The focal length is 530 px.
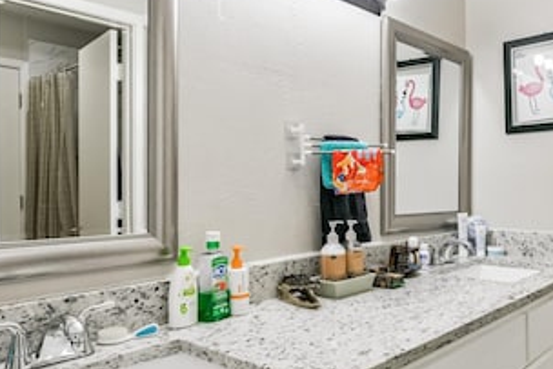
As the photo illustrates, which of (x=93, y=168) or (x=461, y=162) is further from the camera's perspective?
(x=461, y=162)

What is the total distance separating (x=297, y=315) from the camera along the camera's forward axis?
128 centimetres

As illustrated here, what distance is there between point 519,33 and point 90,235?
1890mm

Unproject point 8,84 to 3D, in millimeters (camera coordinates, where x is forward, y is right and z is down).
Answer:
(1067, -502, -190)

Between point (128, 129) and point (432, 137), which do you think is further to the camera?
point (432, 137)

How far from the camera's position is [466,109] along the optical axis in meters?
2.26

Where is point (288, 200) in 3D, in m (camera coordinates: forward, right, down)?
(1.55, 0.04, 0.05)

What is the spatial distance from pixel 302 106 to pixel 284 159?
0.18 meters

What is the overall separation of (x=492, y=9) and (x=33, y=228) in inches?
79.6

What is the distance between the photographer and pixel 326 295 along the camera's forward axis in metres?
1.46

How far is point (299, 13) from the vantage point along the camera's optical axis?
63.0 inches

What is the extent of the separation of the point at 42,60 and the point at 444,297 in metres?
1.12

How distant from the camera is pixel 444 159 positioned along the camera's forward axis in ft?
7.04

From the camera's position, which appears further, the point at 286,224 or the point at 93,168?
the point at 286,224

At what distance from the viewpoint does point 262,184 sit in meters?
1.48

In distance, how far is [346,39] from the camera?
1.75m

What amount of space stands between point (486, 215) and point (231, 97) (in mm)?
1384

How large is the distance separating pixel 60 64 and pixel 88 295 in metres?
0.48

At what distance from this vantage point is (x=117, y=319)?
1.15 metres

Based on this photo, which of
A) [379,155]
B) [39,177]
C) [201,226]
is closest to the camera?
[39,177]

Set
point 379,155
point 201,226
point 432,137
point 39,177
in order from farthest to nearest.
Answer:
point 432,137 > point 379,155 > point 201,226 > point 39,177

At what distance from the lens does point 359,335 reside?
108 cm

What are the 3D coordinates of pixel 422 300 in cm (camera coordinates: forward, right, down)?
(138, 40, 31)
